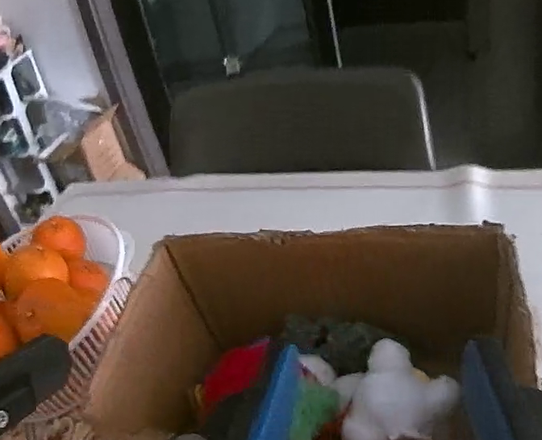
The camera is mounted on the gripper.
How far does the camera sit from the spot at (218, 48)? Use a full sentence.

The picture puts the spot at (218, 48) at a depth of 1.62 meters.

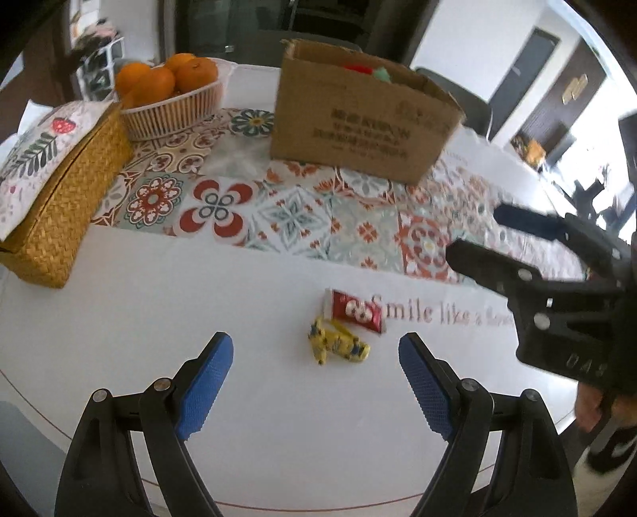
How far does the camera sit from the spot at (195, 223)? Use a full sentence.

The picture puts the spot at (195, 223) at a depth of 0.25 meters.

